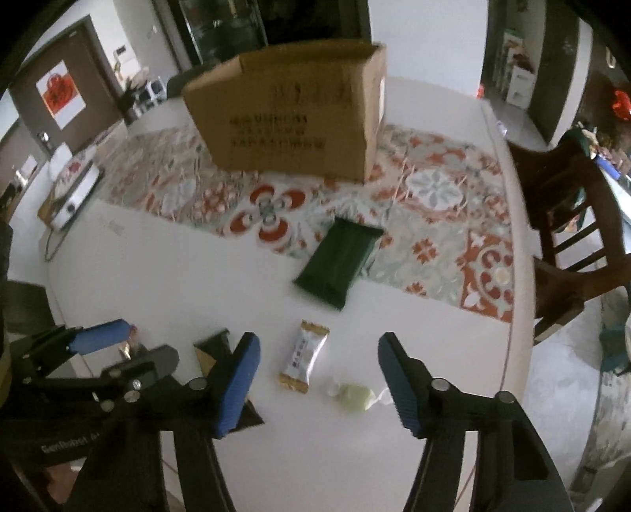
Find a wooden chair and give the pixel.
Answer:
(606,204)

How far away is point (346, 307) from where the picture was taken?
8.29 inches

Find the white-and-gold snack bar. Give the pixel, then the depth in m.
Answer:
[304,357], 0.186 m

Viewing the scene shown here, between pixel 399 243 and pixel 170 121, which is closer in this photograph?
pixel 399 243

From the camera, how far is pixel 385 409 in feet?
0.542

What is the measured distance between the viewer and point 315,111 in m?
0.201

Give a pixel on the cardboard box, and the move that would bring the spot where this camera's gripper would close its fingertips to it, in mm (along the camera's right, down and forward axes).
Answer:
(288, 114), offset (-33, -199, 84)

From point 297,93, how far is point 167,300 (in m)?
0.261

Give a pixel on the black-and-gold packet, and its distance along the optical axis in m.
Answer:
(213, 351), 0.195 m

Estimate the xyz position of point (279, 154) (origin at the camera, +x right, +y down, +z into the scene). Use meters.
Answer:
(-0.049, -0.144, 0.271)

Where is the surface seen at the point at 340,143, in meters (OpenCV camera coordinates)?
(0.023, -0.134, 0.230)

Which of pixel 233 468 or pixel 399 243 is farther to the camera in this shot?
pixel 399 243

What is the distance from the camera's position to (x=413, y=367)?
0.273ft

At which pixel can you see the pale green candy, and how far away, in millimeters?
[357,396], 166 millimeters

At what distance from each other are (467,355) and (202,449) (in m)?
0.205

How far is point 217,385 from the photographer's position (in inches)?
2.85

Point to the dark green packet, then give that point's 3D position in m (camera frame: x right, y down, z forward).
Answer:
[339, 262], at (0.018, -0.008, 0.219)

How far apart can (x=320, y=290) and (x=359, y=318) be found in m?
0.042

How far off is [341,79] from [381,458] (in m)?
0.316

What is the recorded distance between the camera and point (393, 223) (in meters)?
0.245

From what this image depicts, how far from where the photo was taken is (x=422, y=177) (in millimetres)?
273

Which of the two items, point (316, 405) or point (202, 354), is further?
point (202, 354)

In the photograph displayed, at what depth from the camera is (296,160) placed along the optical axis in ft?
0.894
